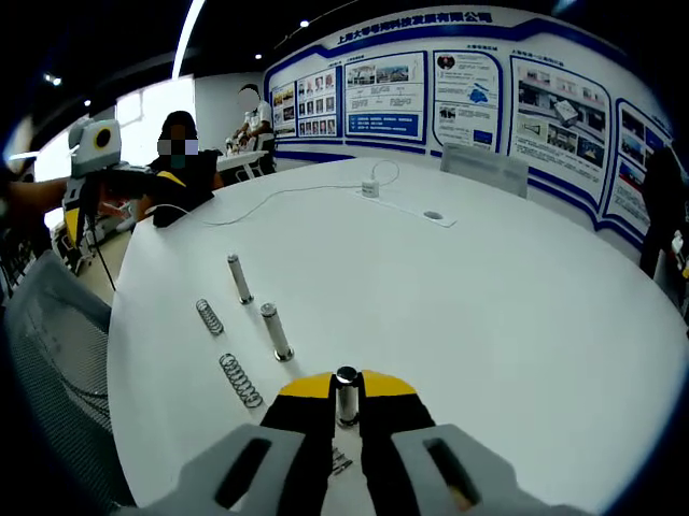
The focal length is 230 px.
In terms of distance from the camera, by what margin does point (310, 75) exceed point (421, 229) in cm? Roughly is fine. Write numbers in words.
two hundred fourteen centimetres

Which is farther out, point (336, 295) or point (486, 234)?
point (486, 234)

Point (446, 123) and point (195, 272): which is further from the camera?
point (446, 123)

